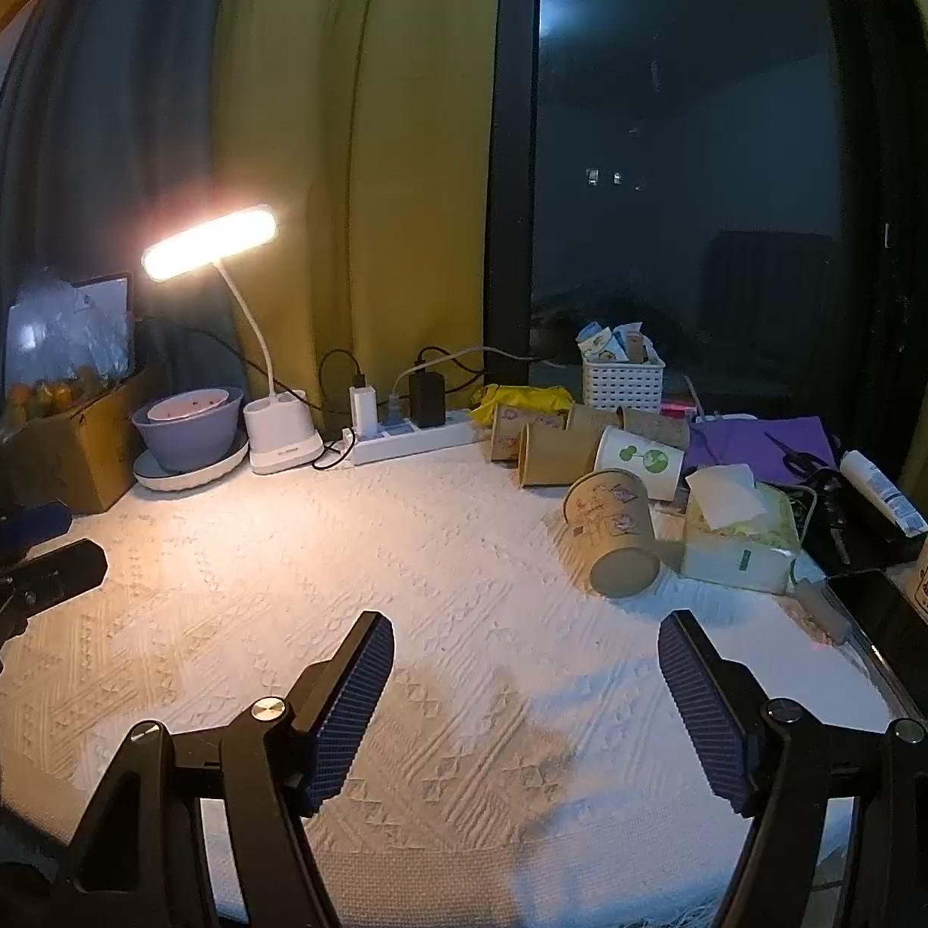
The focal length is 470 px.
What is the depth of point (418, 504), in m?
0.465
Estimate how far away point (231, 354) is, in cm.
52.3
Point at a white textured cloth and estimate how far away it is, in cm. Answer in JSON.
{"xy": [525, 804], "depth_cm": 19.5}
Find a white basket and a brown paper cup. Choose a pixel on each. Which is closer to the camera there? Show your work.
White basket: pixel (609, 386), depth ≈ 55.5 cm
Brown paper cup: pixel (605, 508), depth ≈ 34.2 cm
Depths: 34.2 < 55.5
Closer to the camera: brown paper cup
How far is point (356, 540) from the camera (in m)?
0.404
